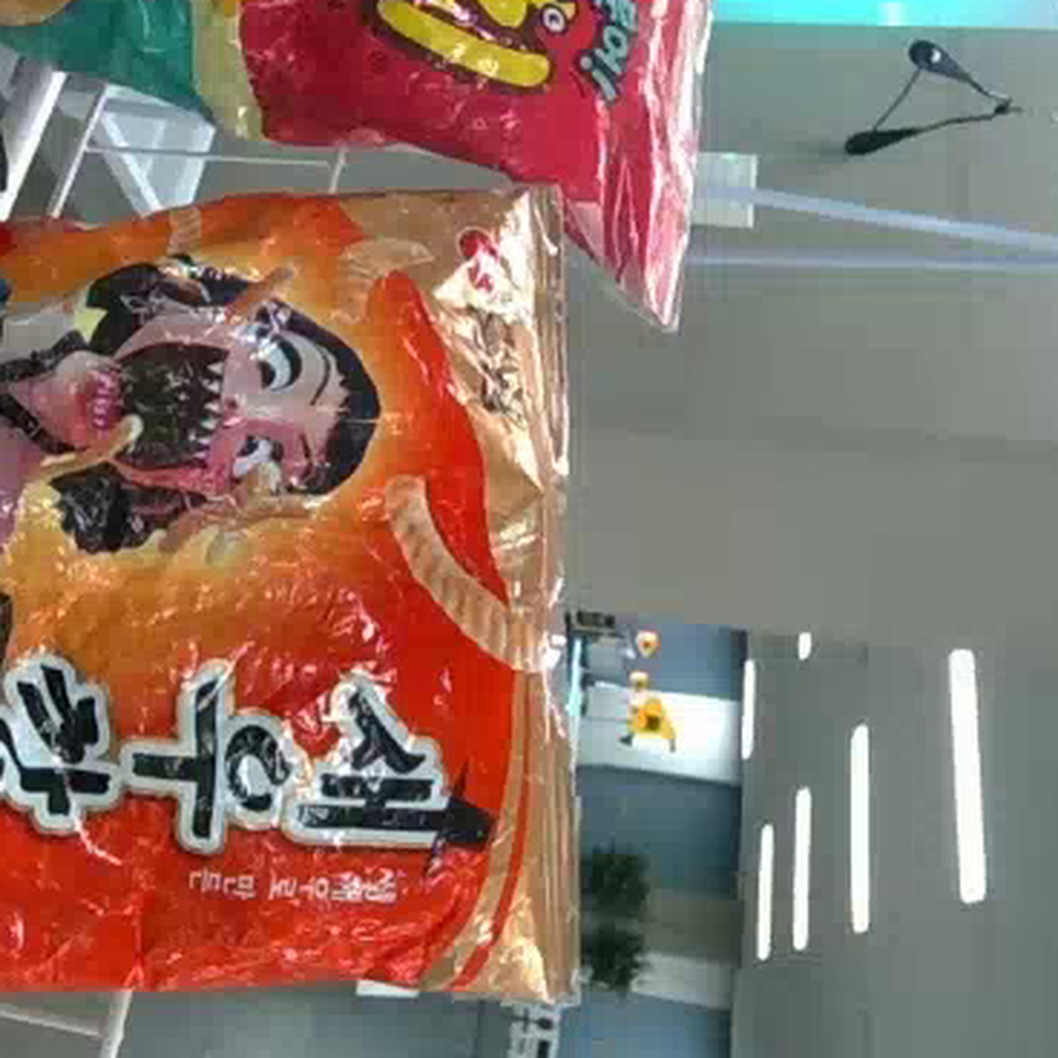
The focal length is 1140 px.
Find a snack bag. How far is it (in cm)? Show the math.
Position in the image: (245, 438)
Opposite edges: (96, 230), (109, 984)
Size in the image = √((109 - 96)² + (984 - 230)²) = 754 px
True size ≈ 13.5 cm
Distance = focal length · true size / size in the image = 1140 · 13.5 / 754 = 20.4 cm
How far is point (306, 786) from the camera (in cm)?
20.2
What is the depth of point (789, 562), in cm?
169.7
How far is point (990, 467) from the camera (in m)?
1.347
